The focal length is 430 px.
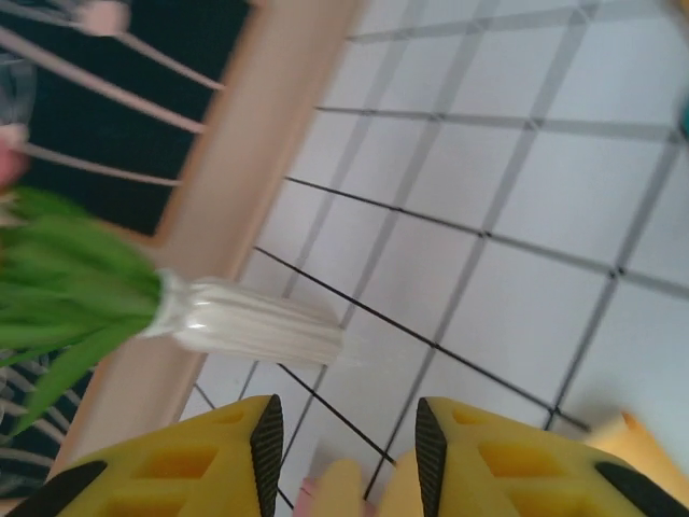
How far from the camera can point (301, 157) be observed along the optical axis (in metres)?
0.551

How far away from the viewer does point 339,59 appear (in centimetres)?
55.9

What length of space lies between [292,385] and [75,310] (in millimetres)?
240

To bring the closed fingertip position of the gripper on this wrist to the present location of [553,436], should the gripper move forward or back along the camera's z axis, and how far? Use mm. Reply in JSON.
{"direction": "back", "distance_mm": 23}

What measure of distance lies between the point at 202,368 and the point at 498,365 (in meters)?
0.397

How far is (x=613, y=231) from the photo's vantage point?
286 mm

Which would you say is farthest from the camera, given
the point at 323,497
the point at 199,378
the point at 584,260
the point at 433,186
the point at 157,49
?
the point at 199,378

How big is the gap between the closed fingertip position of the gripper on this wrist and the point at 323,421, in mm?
332

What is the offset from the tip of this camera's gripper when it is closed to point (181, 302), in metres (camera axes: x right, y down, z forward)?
(-0.115, -0.005, 0.207)

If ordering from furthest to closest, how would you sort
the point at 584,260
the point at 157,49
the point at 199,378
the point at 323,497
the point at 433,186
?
the point at 199,378
the point at 157,49
the point at 433,186
the point at 323,497
the point at 584,260

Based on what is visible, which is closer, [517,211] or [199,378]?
[517,211]

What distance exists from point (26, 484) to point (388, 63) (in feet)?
2.158

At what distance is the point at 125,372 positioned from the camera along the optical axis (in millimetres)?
540

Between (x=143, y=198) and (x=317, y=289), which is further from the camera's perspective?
(x=143, y=198)

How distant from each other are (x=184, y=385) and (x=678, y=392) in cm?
53.8

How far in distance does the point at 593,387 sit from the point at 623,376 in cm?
1.8

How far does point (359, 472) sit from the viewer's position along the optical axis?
0.362 meters

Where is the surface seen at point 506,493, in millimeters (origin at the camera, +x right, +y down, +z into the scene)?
(22, 31, 56)

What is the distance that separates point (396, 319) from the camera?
0.382m

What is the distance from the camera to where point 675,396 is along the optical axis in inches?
9.46

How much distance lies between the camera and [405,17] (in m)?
0.496

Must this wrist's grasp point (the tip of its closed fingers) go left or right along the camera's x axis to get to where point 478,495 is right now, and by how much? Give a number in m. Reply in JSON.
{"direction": "right", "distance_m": 0.017}

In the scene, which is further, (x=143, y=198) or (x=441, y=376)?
(x=143, y=198)

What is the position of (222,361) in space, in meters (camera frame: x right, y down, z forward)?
(-0.152, 0.127, 0.538)

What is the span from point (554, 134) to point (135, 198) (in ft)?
1.432

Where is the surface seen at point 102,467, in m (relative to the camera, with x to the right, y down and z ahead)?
(-0.035, 0.031, 0.062)

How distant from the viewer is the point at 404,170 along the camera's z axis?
427mm
